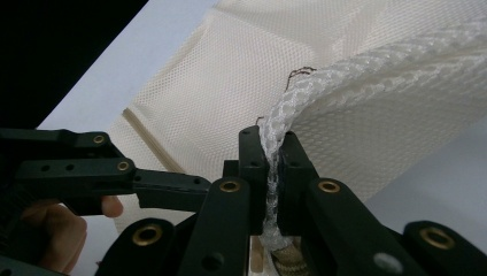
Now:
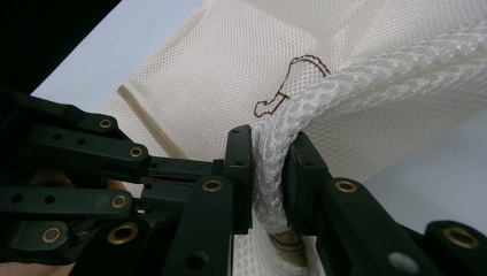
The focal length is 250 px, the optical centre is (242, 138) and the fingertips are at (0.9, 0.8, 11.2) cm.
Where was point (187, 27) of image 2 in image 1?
[187, 47]
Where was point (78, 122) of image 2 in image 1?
[74, 143]
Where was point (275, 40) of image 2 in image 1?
[272, 55]
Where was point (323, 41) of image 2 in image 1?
[320, 53]
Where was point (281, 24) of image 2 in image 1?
[278, 38]
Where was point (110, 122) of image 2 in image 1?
[103, 137]
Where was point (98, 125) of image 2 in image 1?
[92, 142]
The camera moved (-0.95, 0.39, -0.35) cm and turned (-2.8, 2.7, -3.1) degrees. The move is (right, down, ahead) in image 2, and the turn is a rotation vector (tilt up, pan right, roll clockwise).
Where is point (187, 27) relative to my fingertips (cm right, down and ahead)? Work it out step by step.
In image 1: (187, 47)
Lens distortion: small
Without the rotation = (187, 47) rotated by (2.8, -2.7, 3.1) degrees = (179, 29)
Parallax in x = 179 - 187 = -8 px, too small to triangulate
Estimated depth: about 30.8 cm
Right of the camera = (x - centre x) * depth / focal length = (187 - 242) * 30.8 / 250 = -6.8 cm
Down from the camera = (y - centre y) * depth / focal length = (27 - 138) * 30.8 / 250 = -13.7 cm
Offset = (right, down, depth) - fingertips = (-6.8, -13.7, 30.8) - (0.9, 0.8, 11.2) = (-7.7, -14.5, 19.6) cm
Between the fingers? no
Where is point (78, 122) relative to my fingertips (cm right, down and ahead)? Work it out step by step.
In image 1: (74, 143)
Lens distortion: small
Without the rotation = (74, 143) rotated by (2.8, -2.7, 3.1) degrees = (56, 121)
Parallax in x = 56 - 78 = -22 px
Pixels from centre = 56 - 242 = -186 px
Depth = (focal length * move right - pixels from centre * move ahead) / parallax = (250 * (-0.95) - (-186) * (-0.35)) / (-22) = (-237.5 - 65.1) / (-22) = -302.6 / (-22) = 13.8 cm
Right of the camera = (x - centre x) * depth / focal length = (78 - 242) * 13.8 / 250 = -9.1 cm
Down from the camera = (y - centre y) * depth / focal length = (122 - 138) * 13.8 / 250 = -0.9 cm
Offset = (right, down, depth) - fingertips = (-9.1, -0.9, 13.8) - (0.9, 0.8, 11.2) = (-10.0, -1.7, 2.6) cm
Between the fingers? no
